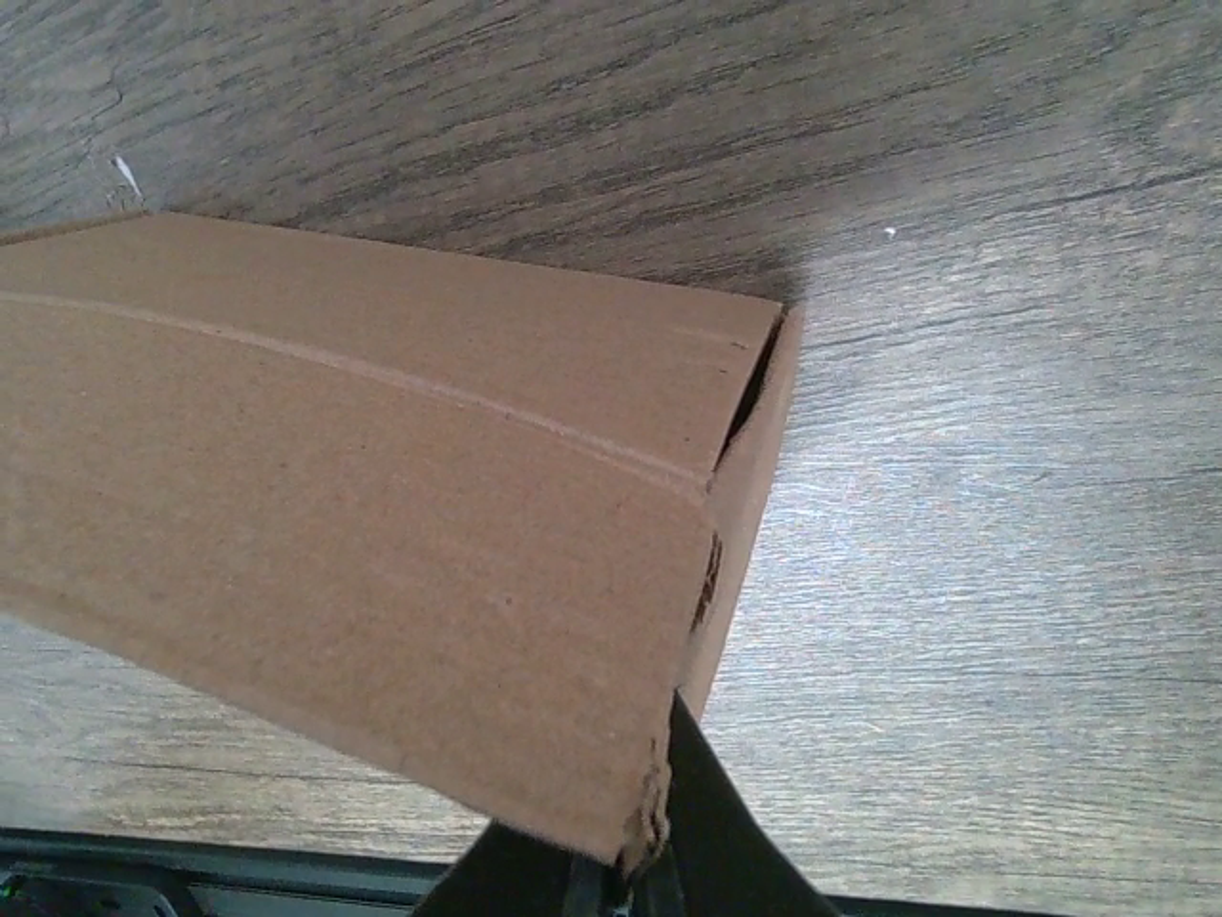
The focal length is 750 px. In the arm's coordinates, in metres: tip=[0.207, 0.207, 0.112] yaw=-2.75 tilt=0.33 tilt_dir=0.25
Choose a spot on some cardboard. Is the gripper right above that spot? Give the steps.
Cardboard: pixel (417, 505)
Where the gripper would land: (751, 449)
Gap right in the image ≈ -0.029 m
Gap up in the image ≈ 0.026 m, after correcting for the viewing angle (in raw pixels, the point is below the landing spot)
Image right, in the arm's axes = (cos(yaw), sin(yaw)) = (cos(-2.75), sin(-2.75)) = (-0.924, -0.382)
Image up, in the arm's axes = (-sin(yaw), cos(yaw)) = (0.382, -0.924)
Move = gap right · image right + gap up · image up = -0.029 · (-0.924, -0.382) + 0.026 · (0.382, -0.924) = (0.037, -0.013) m
Goal = tip + move = (0.207, 0.207) + (0.037, -0.013) = (0.244, 0.194) m
Distance to move = √(0.037² + (-0.013)²) = 0.039 m
Lined up (within 0.02 m)? 0.039 ≥ 0.02, so no
